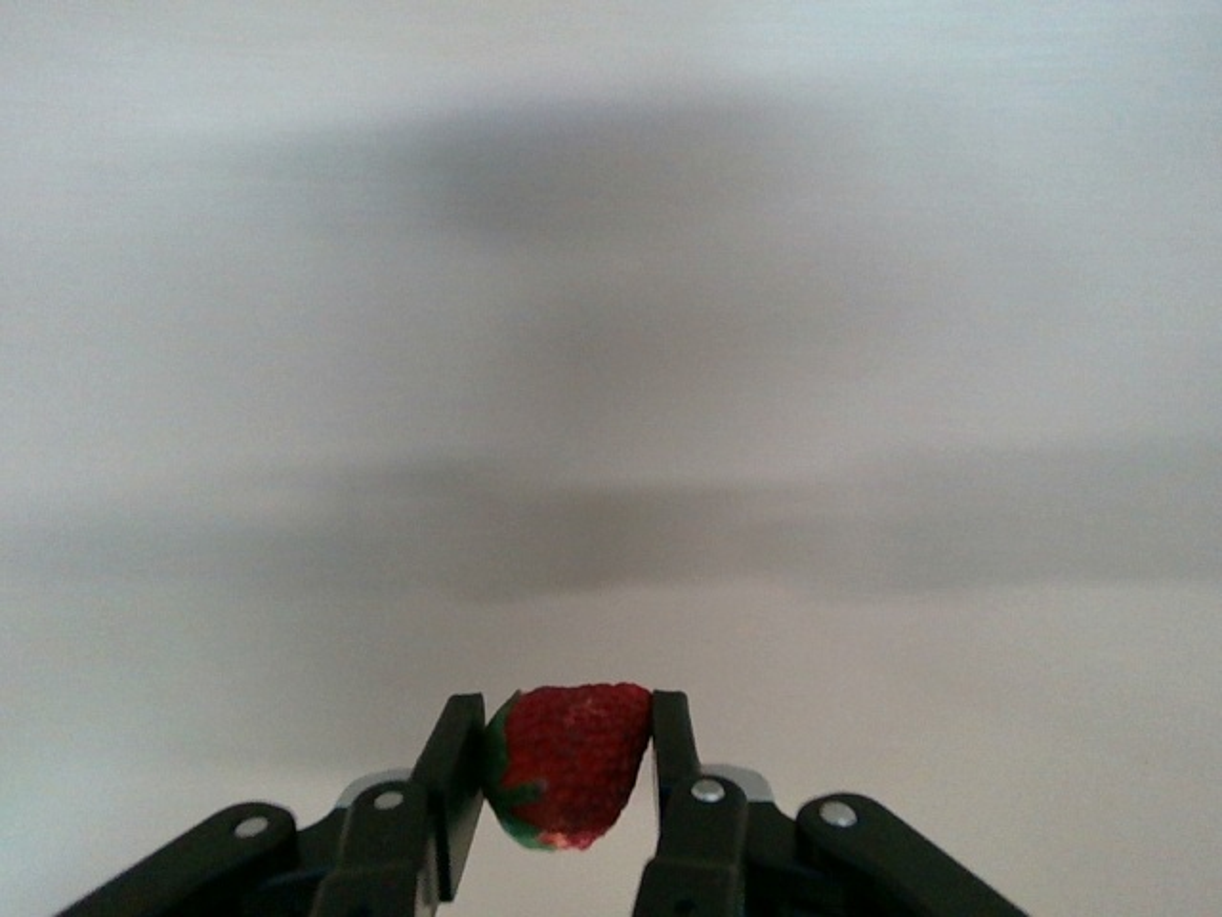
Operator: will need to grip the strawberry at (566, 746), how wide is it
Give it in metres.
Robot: 0.028 m
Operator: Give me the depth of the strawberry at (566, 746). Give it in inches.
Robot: 5.2 in
